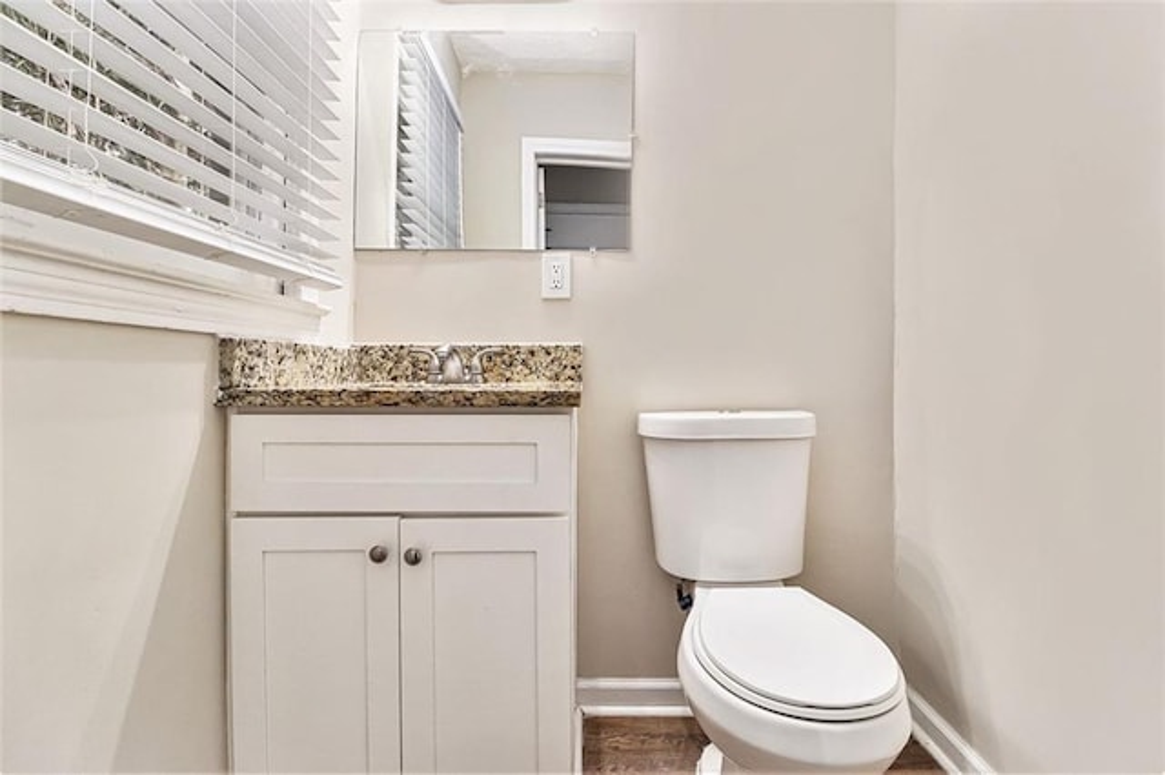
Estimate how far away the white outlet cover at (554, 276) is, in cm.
149.7
